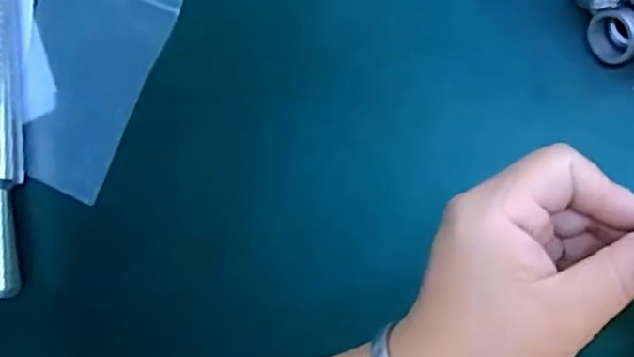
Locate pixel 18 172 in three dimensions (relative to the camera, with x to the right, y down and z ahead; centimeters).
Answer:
(-15.7, -0.3, 41.7)

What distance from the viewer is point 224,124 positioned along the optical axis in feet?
1.282

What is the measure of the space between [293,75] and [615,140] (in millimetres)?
174

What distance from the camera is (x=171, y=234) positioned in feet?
1.282

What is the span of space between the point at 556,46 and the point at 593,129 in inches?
1.76

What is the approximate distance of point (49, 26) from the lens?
1.382 feet

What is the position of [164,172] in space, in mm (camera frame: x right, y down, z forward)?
(-78, -3, 395)

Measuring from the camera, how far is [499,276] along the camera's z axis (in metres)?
0.222

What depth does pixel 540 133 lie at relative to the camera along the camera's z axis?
325 millimetres

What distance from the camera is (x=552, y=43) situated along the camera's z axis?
32.3 cm

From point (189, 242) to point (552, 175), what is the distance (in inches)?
8.72

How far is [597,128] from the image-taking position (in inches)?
12.34

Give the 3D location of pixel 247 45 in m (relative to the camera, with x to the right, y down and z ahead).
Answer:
(-0.034, -0.072, 0.390)

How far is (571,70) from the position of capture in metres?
0.320

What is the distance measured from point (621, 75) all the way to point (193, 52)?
0.748 feet

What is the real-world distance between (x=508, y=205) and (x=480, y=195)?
0.039ft

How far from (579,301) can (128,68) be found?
11.05 inches

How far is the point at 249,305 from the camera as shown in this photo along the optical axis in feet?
1.239
